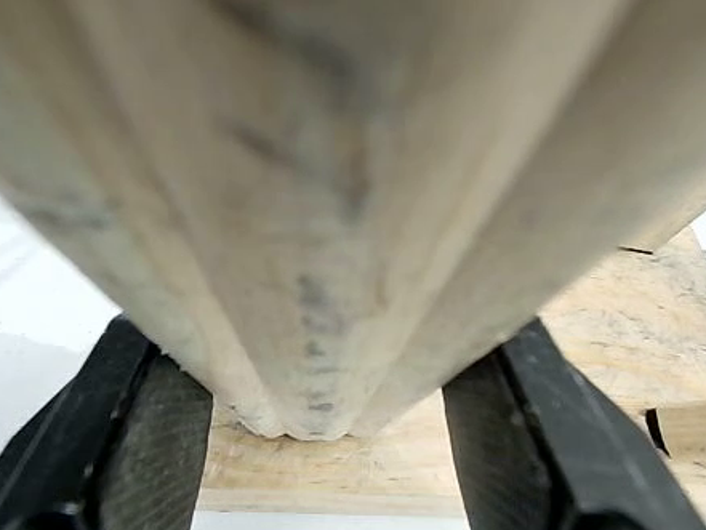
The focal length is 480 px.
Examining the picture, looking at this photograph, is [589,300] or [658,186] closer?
[658,186]

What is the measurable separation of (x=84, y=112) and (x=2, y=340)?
0.491 feet

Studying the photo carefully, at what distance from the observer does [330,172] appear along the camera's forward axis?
0.037 m

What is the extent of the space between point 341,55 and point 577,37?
0.014m

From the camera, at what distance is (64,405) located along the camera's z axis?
0.059 m

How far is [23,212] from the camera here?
40mm

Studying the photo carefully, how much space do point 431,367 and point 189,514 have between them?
0.045 metres

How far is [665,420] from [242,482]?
127 mm

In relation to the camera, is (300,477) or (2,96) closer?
(2,96)

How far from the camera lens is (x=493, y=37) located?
0.030 meters

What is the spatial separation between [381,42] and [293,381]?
50 millimetres

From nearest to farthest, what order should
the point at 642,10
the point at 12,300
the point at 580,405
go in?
the point at 642,10 → the point at 580,405 → the point at 12,300

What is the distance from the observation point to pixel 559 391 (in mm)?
63

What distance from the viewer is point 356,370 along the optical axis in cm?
6.5

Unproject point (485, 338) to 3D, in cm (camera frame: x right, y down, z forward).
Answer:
(1.7, 0.9, 6.3)

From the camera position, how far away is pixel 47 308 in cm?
15.5

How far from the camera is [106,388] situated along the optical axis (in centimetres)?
6.1

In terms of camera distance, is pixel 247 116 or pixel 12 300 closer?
pixel 247 116

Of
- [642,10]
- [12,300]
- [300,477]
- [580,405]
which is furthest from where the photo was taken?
[12,300]

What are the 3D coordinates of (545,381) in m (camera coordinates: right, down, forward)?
(0.024, 0.015, 0.064)

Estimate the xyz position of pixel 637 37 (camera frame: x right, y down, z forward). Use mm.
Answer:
(17, -14, 30)

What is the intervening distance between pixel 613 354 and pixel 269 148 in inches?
6.70

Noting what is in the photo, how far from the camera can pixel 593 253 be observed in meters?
0.048
